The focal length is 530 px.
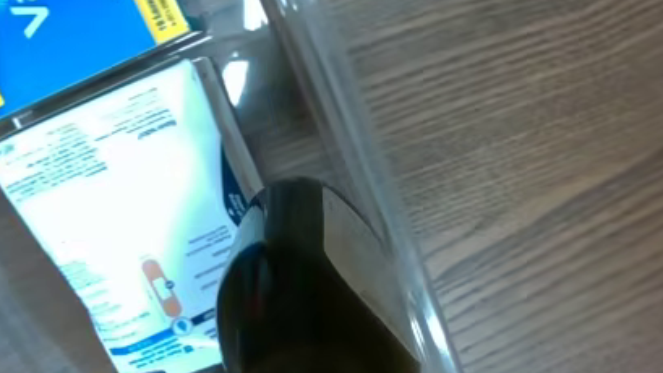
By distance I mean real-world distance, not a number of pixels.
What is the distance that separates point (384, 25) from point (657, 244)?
166 millimetres

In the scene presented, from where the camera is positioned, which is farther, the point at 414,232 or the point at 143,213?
the point at 414,232

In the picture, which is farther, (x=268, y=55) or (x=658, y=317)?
(x=658, y=317)

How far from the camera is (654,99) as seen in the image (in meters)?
0.23

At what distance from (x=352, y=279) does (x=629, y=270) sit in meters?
0.20

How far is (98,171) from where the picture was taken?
179 mm

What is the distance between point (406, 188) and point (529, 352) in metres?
0.11

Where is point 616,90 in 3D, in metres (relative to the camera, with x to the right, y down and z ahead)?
(0.123, -0.041, 0.231)

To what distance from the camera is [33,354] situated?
23.9cm

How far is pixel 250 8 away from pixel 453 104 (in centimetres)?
9.2

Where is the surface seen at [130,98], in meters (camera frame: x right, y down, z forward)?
(-0.066, -0.029, 0.174)

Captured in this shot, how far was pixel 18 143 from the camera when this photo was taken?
17.4cm

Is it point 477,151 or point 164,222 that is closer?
point 164,222

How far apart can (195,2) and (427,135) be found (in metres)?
0.11

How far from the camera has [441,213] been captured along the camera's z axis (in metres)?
0.24

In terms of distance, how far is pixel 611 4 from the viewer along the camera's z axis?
0.22 meters

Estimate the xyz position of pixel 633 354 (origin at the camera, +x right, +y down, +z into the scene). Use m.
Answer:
(0.154, 0.086, 0.264)

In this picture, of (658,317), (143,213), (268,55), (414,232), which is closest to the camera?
(143,213)

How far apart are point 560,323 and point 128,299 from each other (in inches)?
7.89

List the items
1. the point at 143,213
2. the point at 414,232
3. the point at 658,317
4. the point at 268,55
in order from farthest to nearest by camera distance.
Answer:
1. the point at 658,317
2. the point at 414,232
3. the point at 268,55
4. the point at 143,213

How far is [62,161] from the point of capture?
17.7 centimetres

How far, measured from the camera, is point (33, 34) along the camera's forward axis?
170 mm

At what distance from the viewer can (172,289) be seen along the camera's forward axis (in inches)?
7.50
